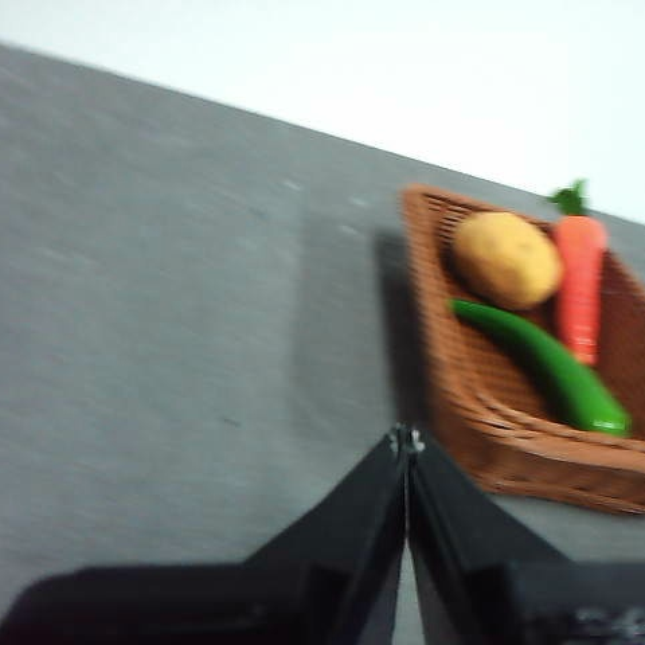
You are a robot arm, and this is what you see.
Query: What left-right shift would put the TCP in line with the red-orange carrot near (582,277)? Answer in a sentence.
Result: My estimate is 129 millimetres to the right.
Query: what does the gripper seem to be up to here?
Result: moving vegetables in or out of a basket
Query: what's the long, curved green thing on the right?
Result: a green chili pepper
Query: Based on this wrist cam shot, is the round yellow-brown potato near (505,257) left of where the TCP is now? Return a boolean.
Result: false
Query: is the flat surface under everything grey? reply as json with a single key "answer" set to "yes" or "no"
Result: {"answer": "yes"}
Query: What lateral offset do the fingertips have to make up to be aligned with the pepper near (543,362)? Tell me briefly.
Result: Around 83 millimetres to the right.
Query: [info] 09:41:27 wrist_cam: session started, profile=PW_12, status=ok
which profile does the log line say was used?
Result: PW_12
